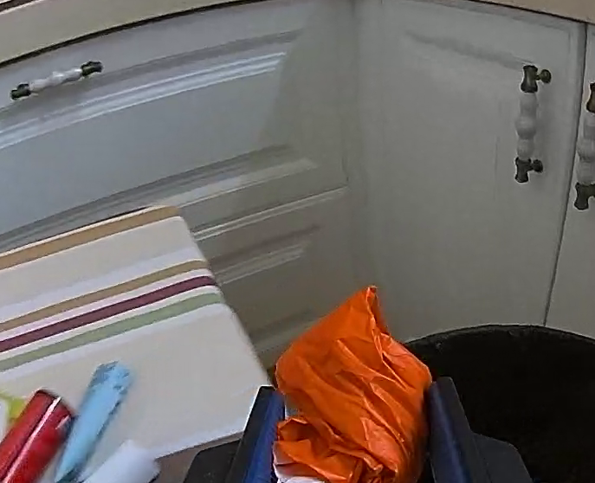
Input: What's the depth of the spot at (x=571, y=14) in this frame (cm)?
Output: 36.2 centimetres
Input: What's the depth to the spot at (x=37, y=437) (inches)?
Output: 7.7 inches
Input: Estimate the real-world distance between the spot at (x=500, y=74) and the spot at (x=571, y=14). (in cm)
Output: 13.4 centimetres
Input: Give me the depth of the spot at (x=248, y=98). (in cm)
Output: 71.3 centimetres
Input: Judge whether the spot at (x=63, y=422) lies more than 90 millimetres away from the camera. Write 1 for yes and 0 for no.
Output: 1
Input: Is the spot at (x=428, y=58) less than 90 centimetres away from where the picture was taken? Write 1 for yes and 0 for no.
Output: 1
